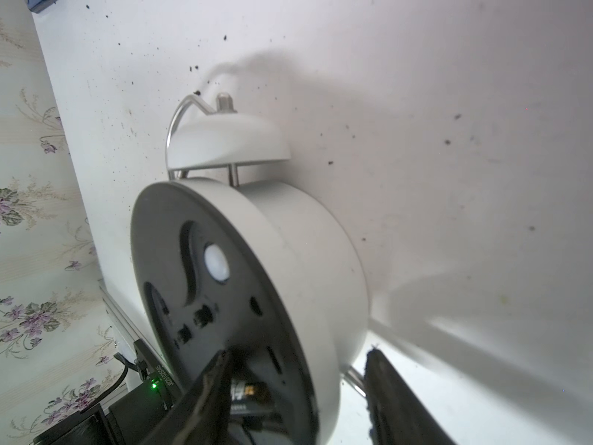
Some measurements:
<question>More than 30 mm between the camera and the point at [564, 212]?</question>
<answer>Yes.</answer>
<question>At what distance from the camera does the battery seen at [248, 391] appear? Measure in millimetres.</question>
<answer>About 86 mm from the camera.</answer>
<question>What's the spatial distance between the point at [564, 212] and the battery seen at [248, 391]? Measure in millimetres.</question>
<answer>They're about 105 mm apart.</answer>
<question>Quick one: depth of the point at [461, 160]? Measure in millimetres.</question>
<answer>Its depth is about 76 mm.</answer>
